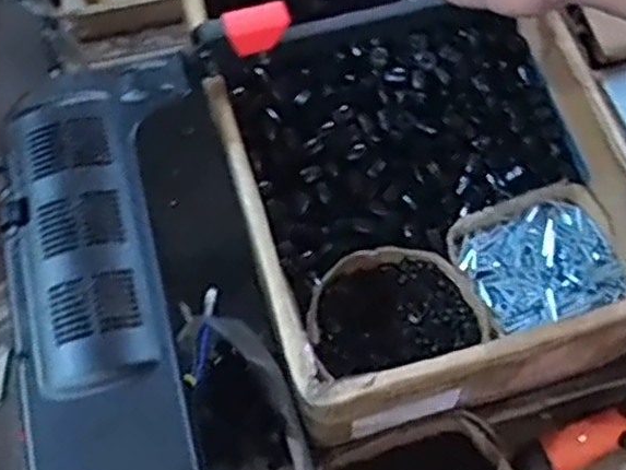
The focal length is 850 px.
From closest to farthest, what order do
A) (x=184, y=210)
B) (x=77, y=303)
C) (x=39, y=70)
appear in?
(x=77, y=303) → (x=39, y=70) → (x=184, y=210)

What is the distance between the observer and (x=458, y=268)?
82.0 centimetres

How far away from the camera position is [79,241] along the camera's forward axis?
66.7 cm

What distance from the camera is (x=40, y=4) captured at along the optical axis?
33.51 inches

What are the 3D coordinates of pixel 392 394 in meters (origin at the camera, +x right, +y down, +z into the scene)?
(0.065, 0.127, 0.691)

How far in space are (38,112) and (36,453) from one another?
0.920 feet

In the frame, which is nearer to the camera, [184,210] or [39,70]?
[39,70]

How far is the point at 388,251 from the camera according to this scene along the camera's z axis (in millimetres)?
832

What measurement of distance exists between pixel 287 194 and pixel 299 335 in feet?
0.76

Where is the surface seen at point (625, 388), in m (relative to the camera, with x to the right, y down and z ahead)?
(0.314, 0.153, 0.850)

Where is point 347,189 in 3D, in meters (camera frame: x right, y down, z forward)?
(0.037, -0.048, 0.886)

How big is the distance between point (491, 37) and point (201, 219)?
38.5 centimetres

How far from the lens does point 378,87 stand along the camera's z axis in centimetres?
92.4

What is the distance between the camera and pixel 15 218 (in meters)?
0.68

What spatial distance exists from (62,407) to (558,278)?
47.2 centimetres

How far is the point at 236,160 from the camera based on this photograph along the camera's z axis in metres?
0.76

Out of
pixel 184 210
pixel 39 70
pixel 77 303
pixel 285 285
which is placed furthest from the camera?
pixel 184 210

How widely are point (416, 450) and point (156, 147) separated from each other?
443 mm

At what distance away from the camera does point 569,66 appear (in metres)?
0.81

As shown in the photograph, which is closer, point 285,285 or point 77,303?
point 77,303

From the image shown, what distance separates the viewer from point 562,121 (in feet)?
2.82

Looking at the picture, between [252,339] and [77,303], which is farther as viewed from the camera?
[252,339]

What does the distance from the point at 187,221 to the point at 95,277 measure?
33.6 centimetres
